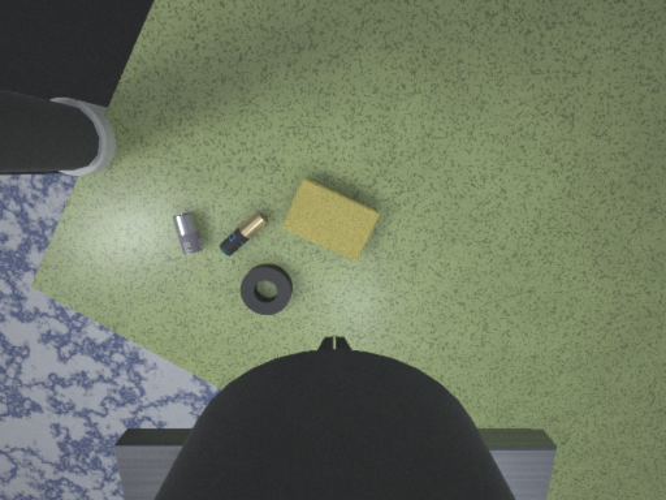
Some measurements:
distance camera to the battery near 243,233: 42.0 cm
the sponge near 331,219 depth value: 40.3 cm
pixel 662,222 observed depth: 42.8 cm
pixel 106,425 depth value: 152.3 cm
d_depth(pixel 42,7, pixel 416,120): 15.7 cm
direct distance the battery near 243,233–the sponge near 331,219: 11.4 cm
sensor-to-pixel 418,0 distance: 37.1 cm
